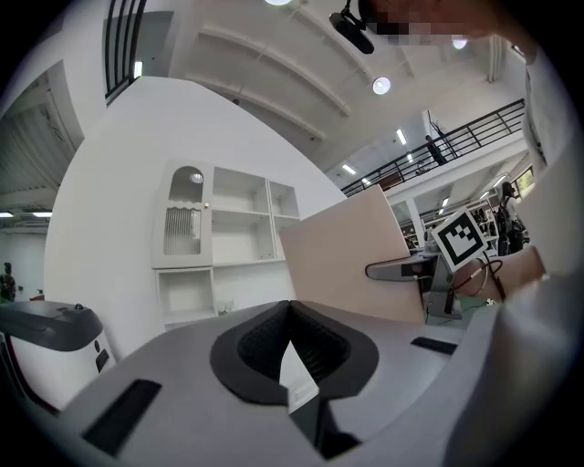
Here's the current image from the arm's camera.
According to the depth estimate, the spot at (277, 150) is 5ft from the camera.
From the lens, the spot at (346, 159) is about 15ft away.
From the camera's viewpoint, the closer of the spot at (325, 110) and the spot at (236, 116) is the spot at (236, 116).
